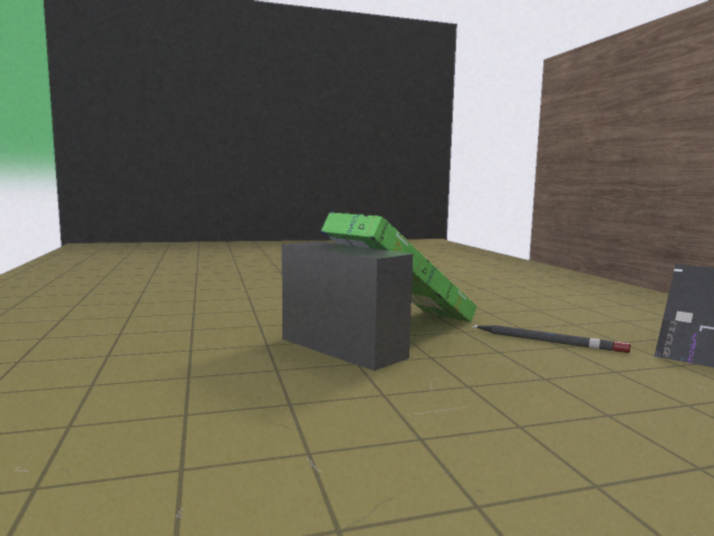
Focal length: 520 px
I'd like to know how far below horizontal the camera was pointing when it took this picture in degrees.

9 deg

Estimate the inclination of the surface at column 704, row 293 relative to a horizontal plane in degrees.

50 deg

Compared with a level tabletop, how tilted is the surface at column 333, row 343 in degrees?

90 deg

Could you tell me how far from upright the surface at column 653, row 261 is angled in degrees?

0 deg

